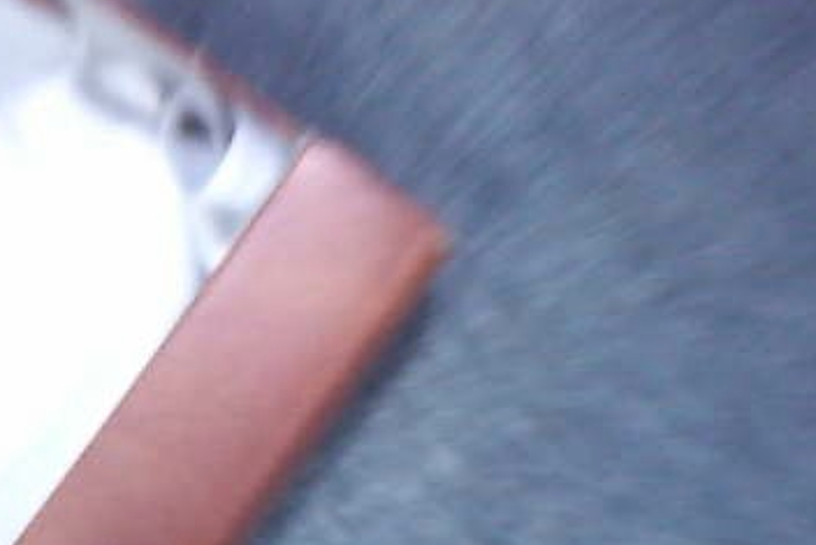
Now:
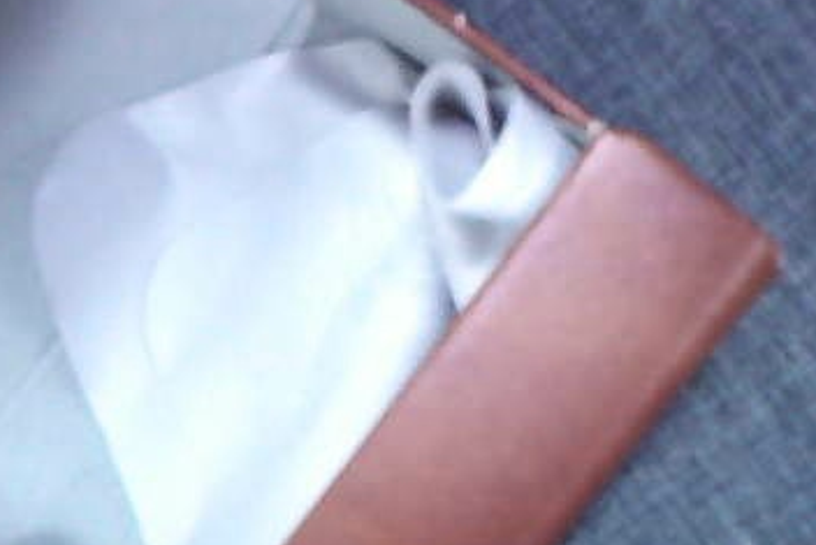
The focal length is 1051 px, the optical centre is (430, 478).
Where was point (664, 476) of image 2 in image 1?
[378, 405]
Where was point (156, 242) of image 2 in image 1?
out of view
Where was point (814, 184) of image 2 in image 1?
[481, 175]
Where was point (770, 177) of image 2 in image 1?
[447, 170]
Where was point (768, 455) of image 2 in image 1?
[459, 386]
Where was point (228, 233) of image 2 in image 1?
[4, 214]
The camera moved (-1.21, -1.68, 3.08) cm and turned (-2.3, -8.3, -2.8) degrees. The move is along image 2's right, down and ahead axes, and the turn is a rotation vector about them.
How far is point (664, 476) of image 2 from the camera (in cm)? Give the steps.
In image 1: (378, 405)
Lens distortion: small
Corrected for the turn = (378, 405) rotated by (2.3, 8.3, 2.8) degrees = (535, 363)
Parallax in x = 535 − 664 = -129 px
Pixels from centre = 535 − 430 = 105 px
Depth = (focal length × move right − pixels from centre × move ahead) / parallax = (1051 × (-1.21) − 105 × 3.08) / (-129) = (-1271.71 − 323.4) / (-129) = -1595.11 / (-129) = 12.4 cm
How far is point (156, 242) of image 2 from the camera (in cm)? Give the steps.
In image 1: out of view, so can't triangulate
Estimated depth ≈ 12.2 cm
